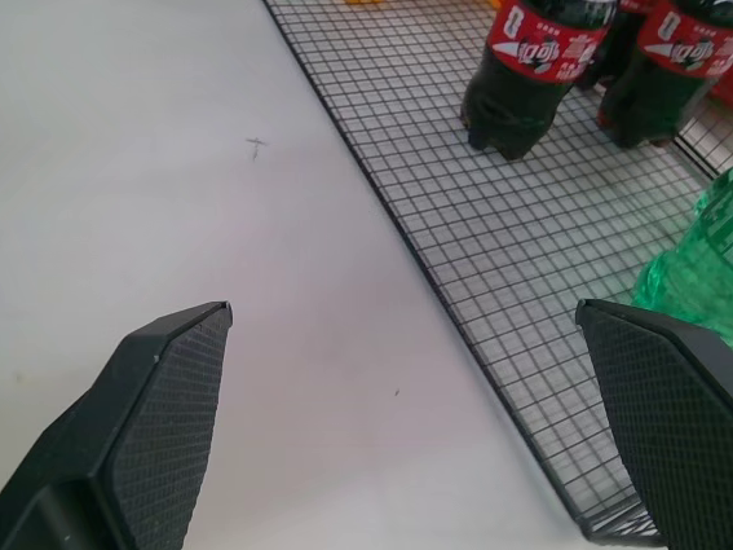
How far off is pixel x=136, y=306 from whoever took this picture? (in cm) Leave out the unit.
23.8
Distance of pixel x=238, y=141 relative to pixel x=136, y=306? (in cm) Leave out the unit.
12.4
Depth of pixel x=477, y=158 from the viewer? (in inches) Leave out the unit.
13.6
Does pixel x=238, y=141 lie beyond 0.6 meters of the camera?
No.
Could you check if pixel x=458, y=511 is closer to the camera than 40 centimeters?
Yes.
